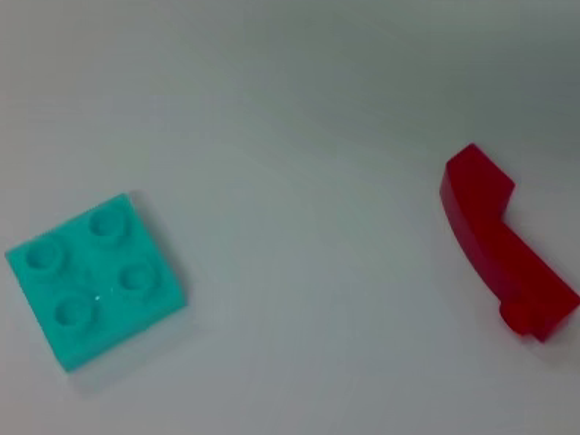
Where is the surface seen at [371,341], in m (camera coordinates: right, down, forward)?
(0.019, 0.029, 0.211)

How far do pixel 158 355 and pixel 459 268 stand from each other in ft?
0.246

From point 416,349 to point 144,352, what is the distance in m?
0.064

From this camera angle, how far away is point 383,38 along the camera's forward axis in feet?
0.820

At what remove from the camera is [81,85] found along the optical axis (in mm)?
246

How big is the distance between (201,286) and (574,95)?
0.113 meters

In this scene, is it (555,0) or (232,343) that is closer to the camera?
(232,343)

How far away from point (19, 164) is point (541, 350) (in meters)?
0.140

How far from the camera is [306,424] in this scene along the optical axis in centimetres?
20.3

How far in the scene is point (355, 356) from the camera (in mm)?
209

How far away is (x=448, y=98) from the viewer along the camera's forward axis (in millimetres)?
240

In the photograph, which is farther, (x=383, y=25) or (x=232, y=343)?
(x=383, y=25)

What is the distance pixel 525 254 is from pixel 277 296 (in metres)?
0.060

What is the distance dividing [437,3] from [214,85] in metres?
0.070

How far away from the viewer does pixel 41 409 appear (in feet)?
0.679

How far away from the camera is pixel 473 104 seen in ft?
0.784

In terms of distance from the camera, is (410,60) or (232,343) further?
(410,60)

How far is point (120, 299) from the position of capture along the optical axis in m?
0.209

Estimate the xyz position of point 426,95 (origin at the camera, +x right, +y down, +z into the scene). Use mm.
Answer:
(38, -33, 241)

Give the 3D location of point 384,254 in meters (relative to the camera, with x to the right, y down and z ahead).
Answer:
(0.024, 0.009, 0.221)

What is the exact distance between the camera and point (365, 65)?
0.808ft
